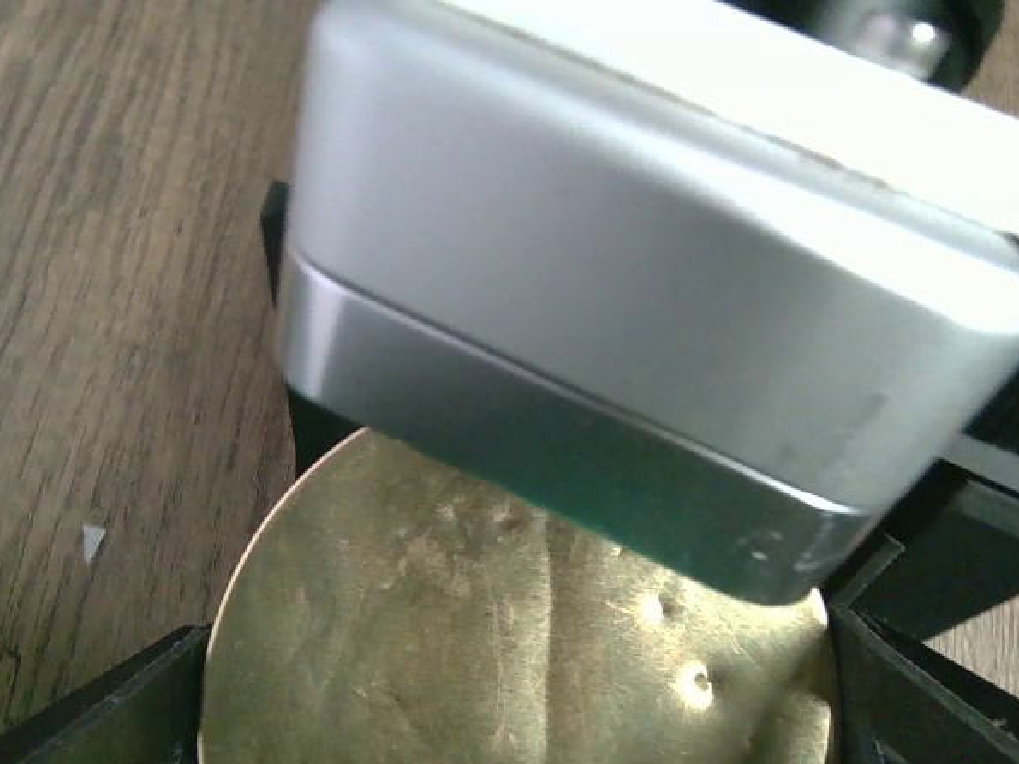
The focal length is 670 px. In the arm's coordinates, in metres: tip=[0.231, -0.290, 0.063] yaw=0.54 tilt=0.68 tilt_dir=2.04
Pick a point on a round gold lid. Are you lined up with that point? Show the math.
Round gold lid: pixel (435, 651)
Spot straight below the gripper: (525, 661)
Offset right in the picture ≈ -0.011 m
Offset up in the picture ≈ 0.002 m
Picture right, in the arm's axes = (cos(yaw), sin(yaw)) = (cos(0.54), sin(0.54)) = (0.858, 0.514)
Picture up, in the arm's axes = (-sin(yaw), cos(yaw)) = (-0.514, 0.858)
Move = offset right · picture right + offset up · picture up = -0.011 · (0.858, 0.514) + 0.002 · (-0.514, 0.858) = (-0.010, -0.004) m
Target = tip + move = (0.231, -0.290) + (-0.010, -0.004) = (0.221, -0.294) m
Distance to move = √((-0.010)² + (-0.004)²) = 0.011 m
Lined up (within 0.02 m)? 0.011 < 0.02, so yes
